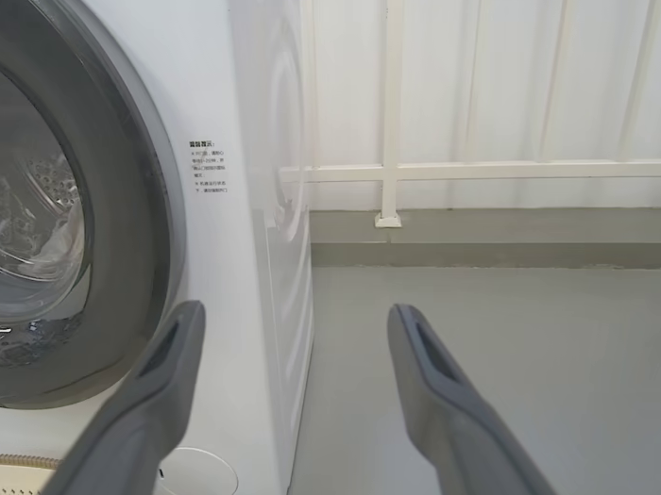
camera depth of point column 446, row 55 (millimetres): 1108
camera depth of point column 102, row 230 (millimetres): 360
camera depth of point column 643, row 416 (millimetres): 732
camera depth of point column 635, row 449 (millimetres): 674
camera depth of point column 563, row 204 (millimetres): 1311
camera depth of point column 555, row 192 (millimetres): 1297
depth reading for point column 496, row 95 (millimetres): 1146
